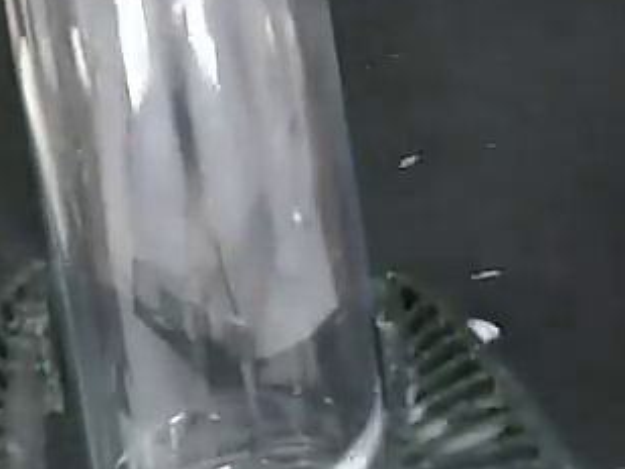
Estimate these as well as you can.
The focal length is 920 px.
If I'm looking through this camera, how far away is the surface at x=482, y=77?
about 16.6 centimeters
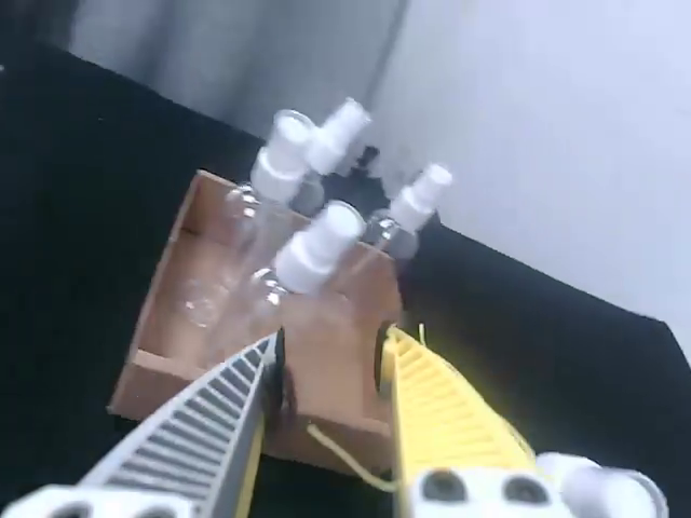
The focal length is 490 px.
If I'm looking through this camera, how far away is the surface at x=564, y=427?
about 43.9 centimeters
